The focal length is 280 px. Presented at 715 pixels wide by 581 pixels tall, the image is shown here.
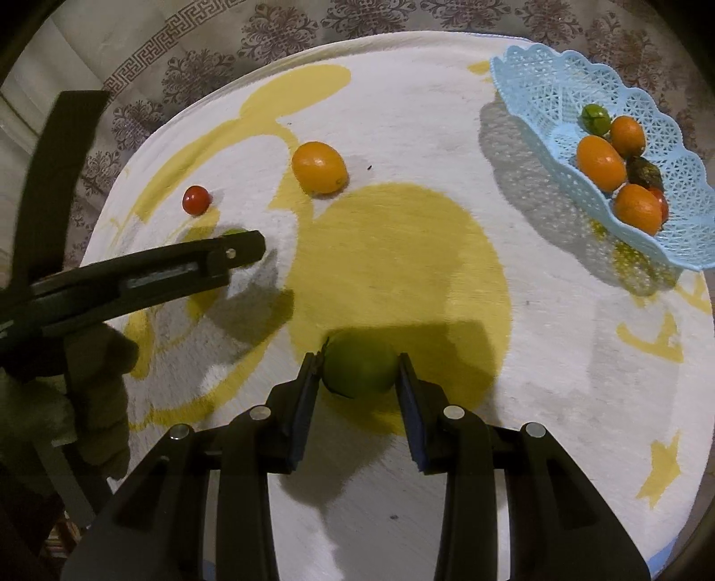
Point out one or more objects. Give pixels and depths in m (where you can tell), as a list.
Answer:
- green fruit (359,366): 0.100 m
- blue lattice basket (661,133)
- orange fruit (320,167): 0.168 m

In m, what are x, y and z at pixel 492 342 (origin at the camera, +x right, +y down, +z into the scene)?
(0.071, 0.026, 0.129)

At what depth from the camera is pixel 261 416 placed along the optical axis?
0.237 feet

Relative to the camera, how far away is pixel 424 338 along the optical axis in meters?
0.14

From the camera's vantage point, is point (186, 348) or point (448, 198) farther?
point (186, 348)

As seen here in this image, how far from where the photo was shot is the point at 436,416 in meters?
0.07

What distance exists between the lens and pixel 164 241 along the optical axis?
0.757 feet

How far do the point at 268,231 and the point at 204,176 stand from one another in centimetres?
13.5

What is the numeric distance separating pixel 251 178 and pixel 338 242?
11.8 centimetres

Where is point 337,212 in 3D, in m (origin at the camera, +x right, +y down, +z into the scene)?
(-0.012, -0.055, 0.182)

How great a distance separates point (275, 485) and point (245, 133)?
323mm

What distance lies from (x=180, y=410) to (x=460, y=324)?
20.7cm

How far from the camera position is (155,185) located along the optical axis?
266 millimetres

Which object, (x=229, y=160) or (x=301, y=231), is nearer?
(x=301, y=231)

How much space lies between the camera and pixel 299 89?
0.843 feet

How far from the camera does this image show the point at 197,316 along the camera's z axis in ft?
0.62

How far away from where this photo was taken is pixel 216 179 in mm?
235

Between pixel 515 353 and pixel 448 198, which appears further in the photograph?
pixel 448 198
